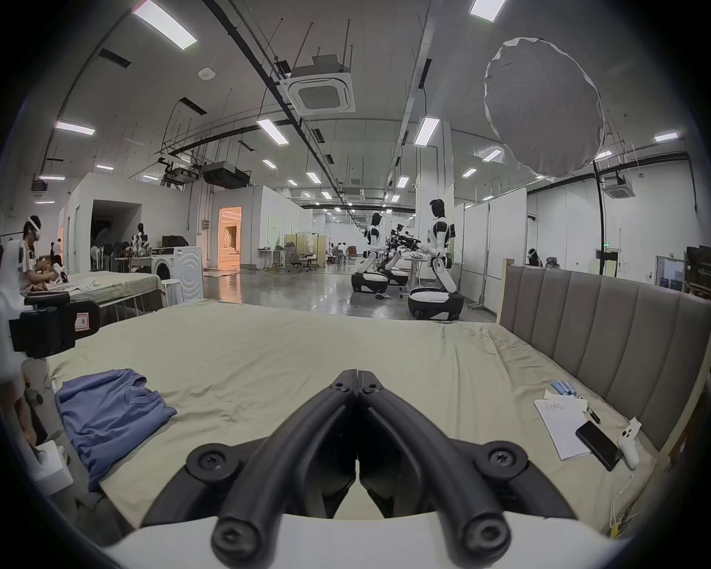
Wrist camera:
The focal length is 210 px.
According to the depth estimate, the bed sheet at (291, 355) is 65 centimetres from the camera.
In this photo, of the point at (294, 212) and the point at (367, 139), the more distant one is the point at (294, 212).
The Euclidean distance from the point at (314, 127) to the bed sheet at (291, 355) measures 794 centimetres.
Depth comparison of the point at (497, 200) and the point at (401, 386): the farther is the point at (497, 200).
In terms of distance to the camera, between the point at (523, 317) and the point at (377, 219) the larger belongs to the point at (377, 219).
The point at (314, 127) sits 598 centimetres from the camera.
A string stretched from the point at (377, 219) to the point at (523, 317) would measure 360 centimetres.
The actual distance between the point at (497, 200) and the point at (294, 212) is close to 726 centimetres.
